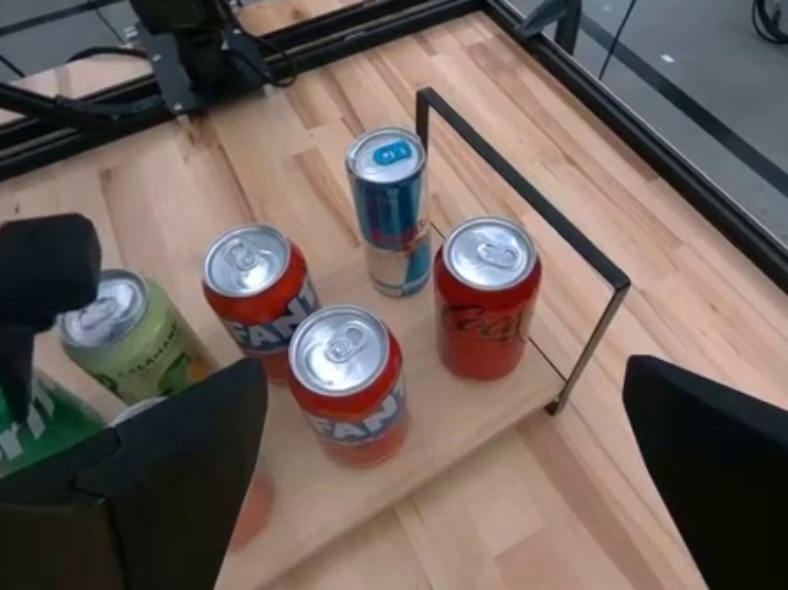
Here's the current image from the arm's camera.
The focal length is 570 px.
Test item: indicate whether the slim blue can at pixel <387, 156> is located left or right of the gripper.
left

From the jaws, how far left or right is the red can at pixel <486, 260>, in metres? Just the number. Use signs: + is right.
0.040

Determine the axial distance between the fingertips and the slim blue can at pixel <387, 156>. Measure in metres. Just the number.
0.279

What's the lateral misalignment of the green can at pixel <130, 339> relative to the jaws, in metres? Just the number. Use signs: + is right.
-0.167

Going 0.35 m along the direction the fingers point: short of the green can at pixel <130, 339> still?
No

